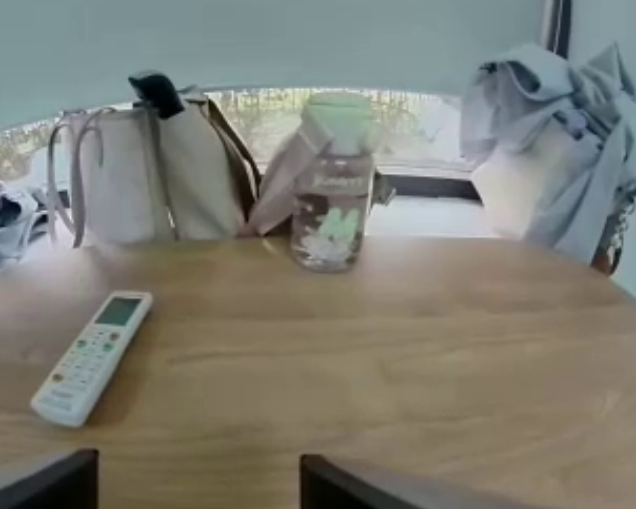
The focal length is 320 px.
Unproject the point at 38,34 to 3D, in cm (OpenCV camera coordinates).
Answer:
(-47.1, -45.5, 39.3)

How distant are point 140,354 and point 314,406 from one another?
0.496 ft

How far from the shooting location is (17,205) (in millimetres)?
431

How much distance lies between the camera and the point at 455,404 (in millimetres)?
239

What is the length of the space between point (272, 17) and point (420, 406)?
63.7 centimetres

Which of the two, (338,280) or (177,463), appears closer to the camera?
(177,463)

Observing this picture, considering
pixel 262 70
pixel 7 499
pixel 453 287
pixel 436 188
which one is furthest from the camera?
pixel 436 188

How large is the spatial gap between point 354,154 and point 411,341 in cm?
17.7

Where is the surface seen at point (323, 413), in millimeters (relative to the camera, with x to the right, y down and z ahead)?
(9, 111, 215)

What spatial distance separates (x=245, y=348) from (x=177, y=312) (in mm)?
83

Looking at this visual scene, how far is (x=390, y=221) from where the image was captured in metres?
0.694

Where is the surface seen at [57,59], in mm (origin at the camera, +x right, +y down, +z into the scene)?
(-449, -403, 429)

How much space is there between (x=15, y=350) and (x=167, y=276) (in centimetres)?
18.5

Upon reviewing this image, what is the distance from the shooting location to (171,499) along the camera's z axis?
139mm

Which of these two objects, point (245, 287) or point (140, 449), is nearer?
point (140, 449)

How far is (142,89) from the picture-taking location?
0.277 m

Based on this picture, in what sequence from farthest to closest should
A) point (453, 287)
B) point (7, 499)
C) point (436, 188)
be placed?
point (436, 188)
point (453, 287)
point (7, 499)

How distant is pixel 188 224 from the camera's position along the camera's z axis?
17.14 inches

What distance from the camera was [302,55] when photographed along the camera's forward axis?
58.4 cm

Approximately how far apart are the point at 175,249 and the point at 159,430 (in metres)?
0.263

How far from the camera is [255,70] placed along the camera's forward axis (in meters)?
0.572

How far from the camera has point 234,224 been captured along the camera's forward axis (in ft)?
1.437

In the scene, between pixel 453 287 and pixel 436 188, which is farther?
pixel 436 188
